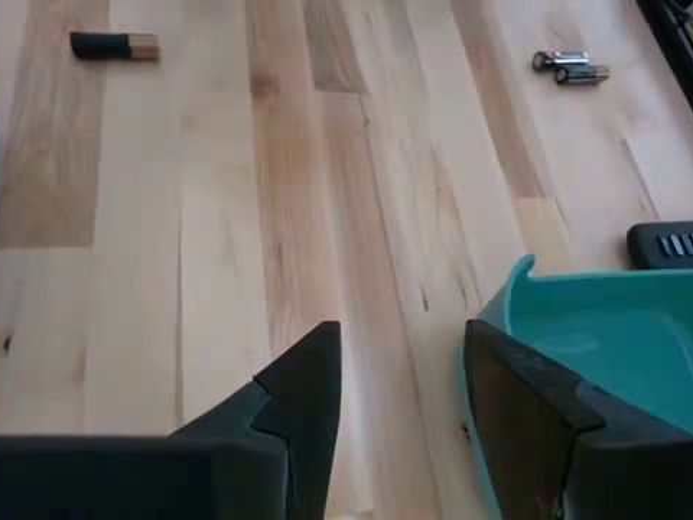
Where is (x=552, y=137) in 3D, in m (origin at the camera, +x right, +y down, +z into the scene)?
(0.162, -0.096, 0.362)

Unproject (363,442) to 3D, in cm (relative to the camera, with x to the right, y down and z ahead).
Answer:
(0.9, 9.4, 23.8)

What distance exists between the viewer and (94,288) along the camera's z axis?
0.237m

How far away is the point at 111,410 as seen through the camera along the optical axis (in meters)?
0.217

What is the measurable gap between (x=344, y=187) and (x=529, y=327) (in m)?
0.144

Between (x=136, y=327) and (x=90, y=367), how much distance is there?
27 millimetres

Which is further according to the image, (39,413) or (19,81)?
(19,81)

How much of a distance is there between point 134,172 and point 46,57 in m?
0.097

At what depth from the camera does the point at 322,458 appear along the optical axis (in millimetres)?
83

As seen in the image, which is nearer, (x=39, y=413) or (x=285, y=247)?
(x=39, y=413)

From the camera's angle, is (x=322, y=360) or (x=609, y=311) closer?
(x=322, y=360)

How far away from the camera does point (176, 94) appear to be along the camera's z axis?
0.297 metres

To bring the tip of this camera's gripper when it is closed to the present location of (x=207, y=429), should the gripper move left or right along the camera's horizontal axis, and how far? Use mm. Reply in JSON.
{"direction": "left", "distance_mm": 31}

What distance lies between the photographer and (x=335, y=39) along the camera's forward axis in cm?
35.0

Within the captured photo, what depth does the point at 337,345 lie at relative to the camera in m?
0.096

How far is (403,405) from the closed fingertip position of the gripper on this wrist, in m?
0.155

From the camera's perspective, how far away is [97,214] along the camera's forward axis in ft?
0.831

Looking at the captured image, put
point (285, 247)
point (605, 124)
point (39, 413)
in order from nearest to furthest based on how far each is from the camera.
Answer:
point (39, 413) < point (285, 247) < point (605, 124)

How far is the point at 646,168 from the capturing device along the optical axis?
0.374m

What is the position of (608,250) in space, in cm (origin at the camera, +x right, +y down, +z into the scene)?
(18.9, -0.7, 32.9)

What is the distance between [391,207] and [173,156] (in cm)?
13.6

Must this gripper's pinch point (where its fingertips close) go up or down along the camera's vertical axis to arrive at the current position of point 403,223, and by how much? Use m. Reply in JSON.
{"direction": "up", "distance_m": 0.043}

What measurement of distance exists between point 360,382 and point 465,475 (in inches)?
2.91

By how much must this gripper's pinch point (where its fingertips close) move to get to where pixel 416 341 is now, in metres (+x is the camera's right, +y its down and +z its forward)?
(0.027, 0.028, 0.158)

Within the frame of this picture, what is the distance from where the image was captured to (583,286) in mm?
262

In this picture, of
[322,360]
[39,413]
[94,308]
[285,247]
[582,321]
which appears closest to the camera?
[322,360]

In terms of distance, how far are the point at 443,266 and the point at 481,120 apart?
0.432ft
